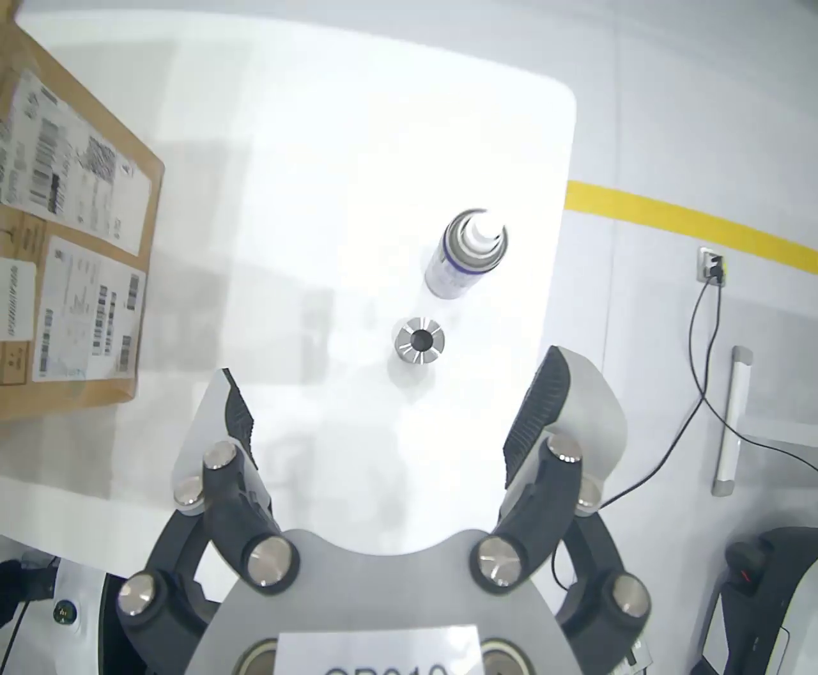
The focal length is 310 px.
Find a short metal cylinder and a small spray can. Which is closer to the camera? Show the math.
Short metal cylinder: at (422, 338), depth ≈ 25.7 cm
Small spray can: at (473, 245), depth ≈ 20.3 cm
Comparison: 20.3 < 25.7
Closer: small spray can
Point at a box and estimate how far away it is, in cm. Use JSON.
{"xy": [80, 183], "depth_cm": 20.5}
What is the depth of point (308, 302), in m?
0.30
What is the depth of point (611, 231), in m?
0.95
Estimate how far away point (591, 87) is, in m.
1.01
